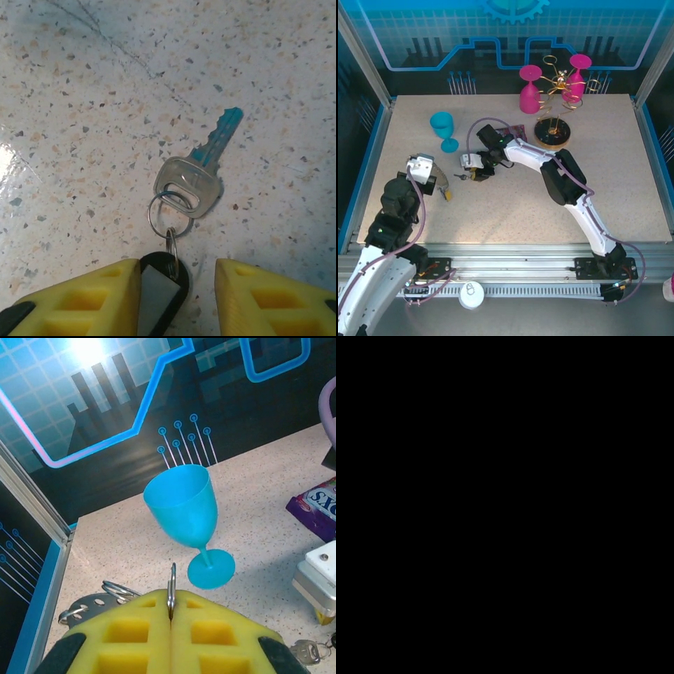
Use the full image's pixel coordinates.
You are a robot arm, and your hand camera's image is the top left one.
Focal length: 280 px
Query: If the jaws kept going straight ahead, would they pass within 31 millimetres of the black tag near [158, 287]? Write 1 for yes and 0 for no.
Result: 1
Query: Compute the x-y correction (end-effector frame, no approach) needed to point the gripper at the silver key near [190, 183]. Use millimeters. Leave out the unit. Count right and up as positive.
Result: (5, 18)
Query: What is the depth gap between the gripper fingertips and the silver key near [190, 183], along the approach direction only in millimeters? Leave out the unit.
Result: 30
Query: how far away is the black tag near [158, 287] from the camera in this shot
Use millimeters. Leave out the unit.
Result: 101
